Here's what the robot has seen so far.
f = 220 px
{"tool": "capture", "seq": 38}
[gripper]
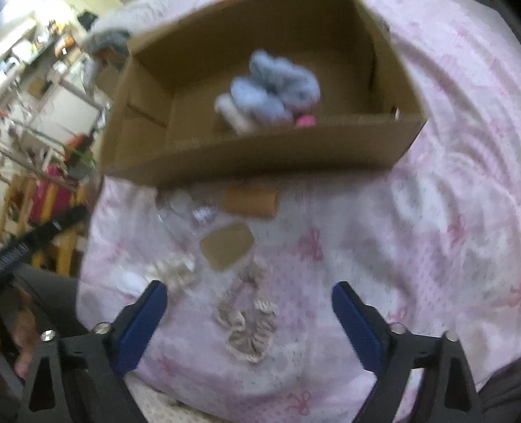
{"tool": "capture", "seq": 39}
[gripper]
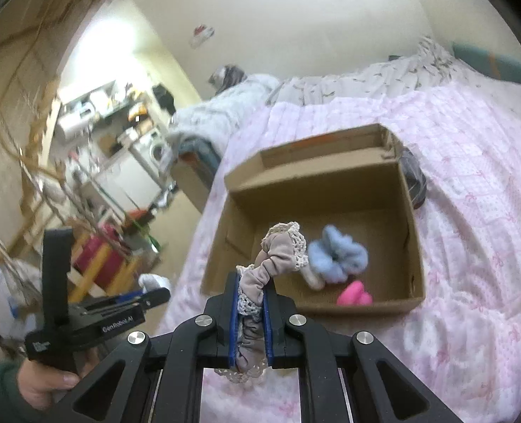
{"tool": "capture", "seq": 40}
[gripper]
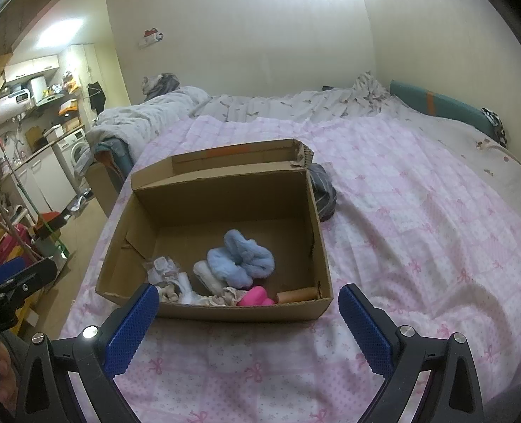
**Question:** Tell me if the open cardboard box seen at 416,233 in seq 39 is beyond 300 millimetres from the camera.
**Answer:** no

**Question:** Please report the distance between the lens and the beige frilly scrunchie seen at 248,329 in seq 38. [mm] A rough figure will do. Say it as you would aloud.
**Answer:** one hundred forty-three millimetres

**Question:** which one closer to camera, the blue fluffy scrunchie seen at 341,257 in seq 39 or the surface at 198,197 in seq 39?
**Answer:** the blue fluffy scrunchie seen at 341,257 in seq 39

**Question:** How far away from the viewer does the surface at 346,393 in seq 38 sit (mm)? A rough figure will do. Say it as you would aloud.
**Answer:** one hundred nine millimetres

